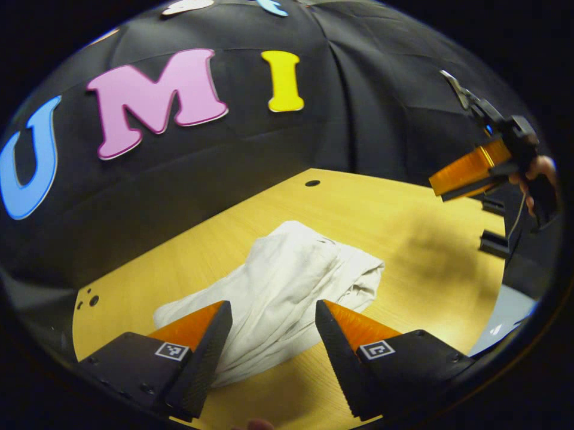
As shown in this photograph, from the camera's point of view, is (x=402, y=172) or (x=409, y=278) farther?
(x=402, y=172)

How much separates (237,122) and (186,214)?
1.067ft

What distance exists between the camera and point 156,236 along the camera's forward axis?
43.6 centimetres

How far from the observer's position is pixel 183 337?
0.222ft

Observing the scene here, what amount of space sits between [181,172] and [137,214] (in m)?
0.167

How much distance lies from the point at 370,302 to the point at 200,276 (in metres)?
0.309

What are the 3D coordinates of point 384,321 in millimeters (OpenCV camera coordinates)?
(134, 159, 195)

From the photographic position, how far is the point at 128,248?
0.385 metres

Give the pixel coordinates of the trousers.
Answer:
(280, 292)

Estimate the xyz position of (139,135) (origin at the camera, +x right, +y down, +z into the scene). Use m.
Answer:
(-0.325, -0.208, 0.298)

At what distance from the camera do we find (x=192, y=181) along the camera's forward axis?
44.9cm

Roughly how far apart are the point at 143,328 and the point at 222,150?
1.708 ft

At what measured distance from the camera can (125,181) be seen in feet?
1.049

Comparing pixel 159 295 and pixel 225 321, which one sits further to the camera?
pixel 159 295

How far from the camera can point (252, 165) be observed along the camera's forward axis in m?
0.570

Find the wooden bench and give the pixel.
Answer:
(417, 239)

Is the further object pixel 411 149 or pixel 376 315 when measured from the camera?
pixel 411 149

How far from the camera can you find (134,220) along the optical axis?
0.371 meters

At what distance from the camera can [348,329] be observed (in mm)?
85
